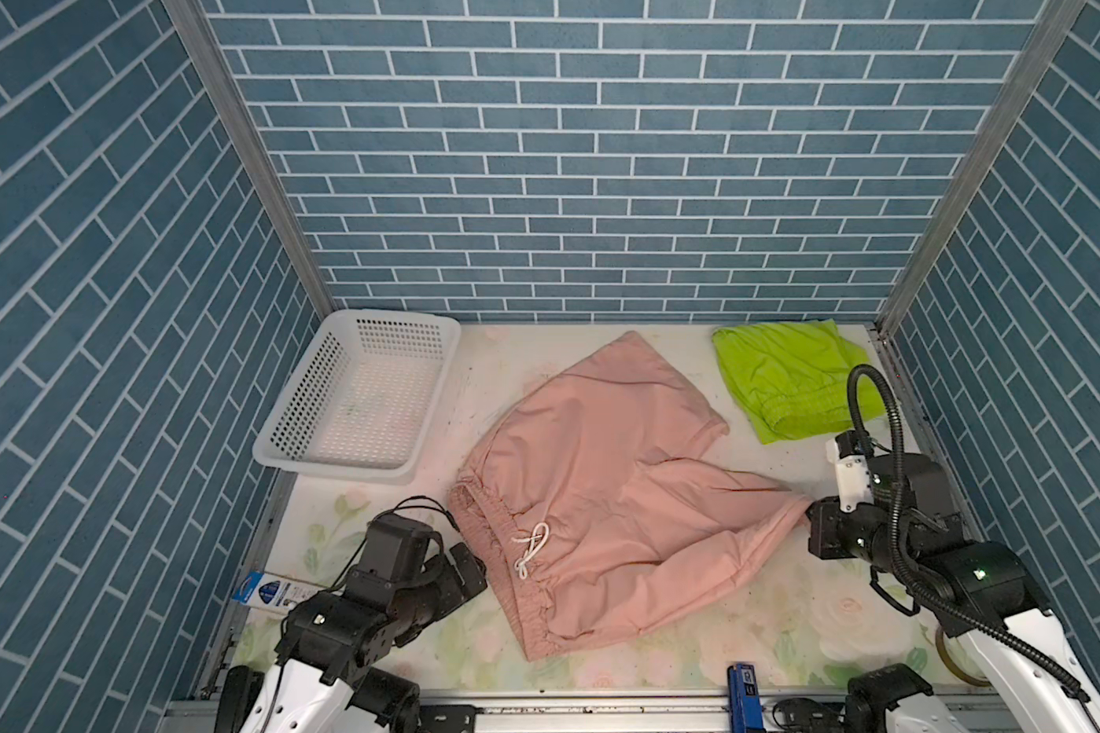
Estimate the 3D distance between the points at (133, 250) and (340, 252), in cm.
43.8
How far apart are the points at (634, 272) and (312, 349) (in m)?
0.64
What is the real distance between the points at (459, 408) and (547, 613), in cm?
43.7
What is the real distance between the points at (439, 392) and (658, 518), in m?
0.43
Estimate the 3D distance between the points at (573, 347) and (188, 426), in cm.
67.7
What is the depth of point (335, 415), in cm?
109.3
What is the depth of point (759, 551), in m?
0.79
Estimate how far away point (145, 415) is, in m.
0.74
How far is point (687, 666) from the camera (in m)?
0.81
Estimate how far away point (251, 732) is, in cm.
46.8
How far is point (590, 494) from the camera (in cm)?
98.7
